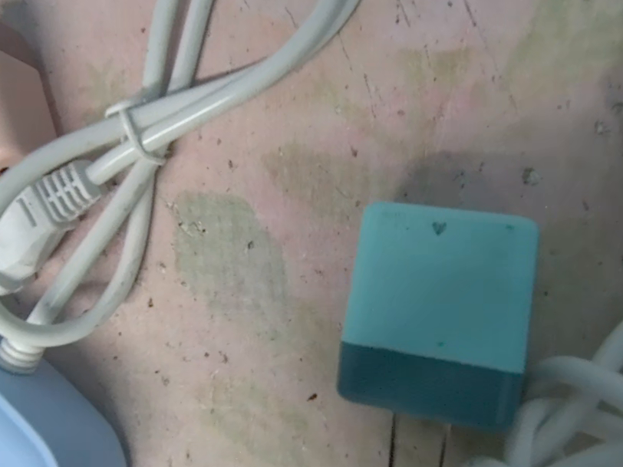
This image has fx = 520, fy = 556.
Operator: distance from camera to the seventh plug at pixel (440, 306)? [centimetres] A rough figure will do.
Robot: 12 cm.
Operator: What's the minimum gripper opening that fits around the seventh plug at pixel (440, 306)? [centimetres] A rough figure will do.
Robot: 4 cm.
